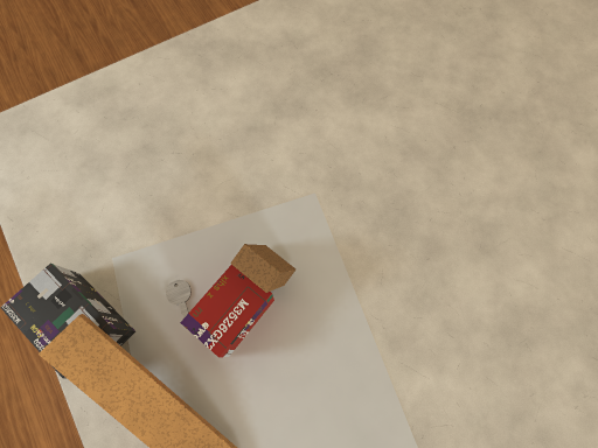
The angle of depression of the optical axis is 71 deg.
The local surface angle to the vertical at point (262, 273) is 71 deg.
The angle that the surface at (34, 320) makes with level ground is 0 deg.
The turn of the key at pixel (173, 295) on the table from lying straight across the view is 68 deg.
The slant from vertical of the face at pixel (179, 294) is 89 deg.
